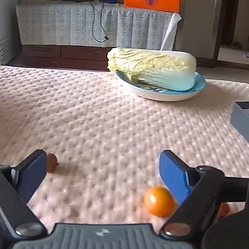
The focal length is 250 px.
how far away is the orange fruit at <160, 200> from the camera in this shot
A rough figure will do. Answer: About 256 millimeters.
Need to know if point <159, 184> is further from the camera than the cabbage at <151, 68>. (yes/no) Answer: No.
So how far away from us is the blue-rimmed plate at <158, 95> in this picture? A rough figure will do. Answer: About 482 millimeters.
